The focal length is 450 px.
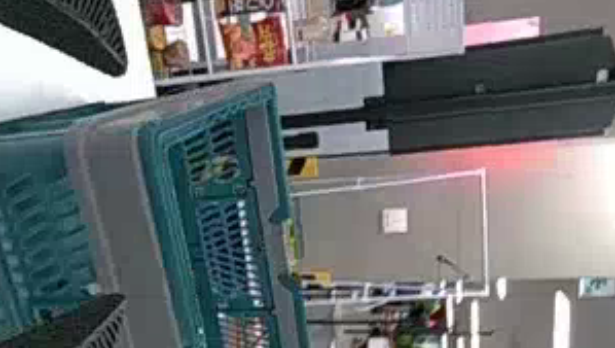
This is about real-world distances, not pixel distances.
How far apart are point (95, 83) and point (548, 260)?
227.4 centimetres

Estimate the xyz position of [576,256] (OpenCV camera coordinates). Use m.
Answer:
(1.329, 0.407, 2.188)

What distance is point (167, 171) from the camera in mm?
280

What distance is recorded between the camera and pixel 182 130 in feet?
0.996

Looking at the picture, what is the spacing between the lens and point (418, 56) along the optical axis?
60.99 inches

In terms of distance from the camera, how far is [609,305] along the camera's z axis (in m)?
3.226

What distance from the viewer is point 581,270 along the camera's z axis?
220.0cm

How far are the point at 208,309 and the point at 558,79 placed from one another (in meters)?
1.258

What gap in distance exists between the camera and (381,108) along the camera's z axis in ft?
4.770

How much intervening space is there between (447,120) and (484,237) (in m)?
0.850

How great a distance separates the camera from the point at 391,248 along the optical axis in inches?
92.83

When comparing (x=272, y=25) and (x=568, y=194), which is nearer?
(x=272, y=25)

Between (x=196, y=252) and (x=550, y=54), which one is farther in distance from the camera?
(x=550, y=54)

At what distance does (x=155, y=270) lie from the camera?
28.7 cm

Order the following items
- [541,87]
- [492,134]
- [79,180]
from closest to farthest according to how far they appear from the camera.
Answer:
[79,180]
[541,87]
[492,134]

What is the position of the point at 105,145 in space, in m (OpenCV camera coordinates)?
(-0.122, -0.017, 0.267)

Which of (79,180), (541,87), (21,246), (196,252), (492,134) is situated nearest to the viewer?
(79,180)

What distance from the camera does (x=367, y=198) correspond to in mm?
2328

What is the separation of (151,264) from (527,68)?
1426 millimetres

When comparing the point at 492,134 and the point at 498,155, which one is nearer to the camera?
the point at 492,134

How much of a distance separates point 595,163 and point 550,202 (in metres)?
0.265

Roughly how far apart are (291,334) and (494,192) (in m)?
1.839

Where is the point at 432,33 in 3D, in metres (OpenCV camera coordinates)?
(0.431, -0.481, 1.542)
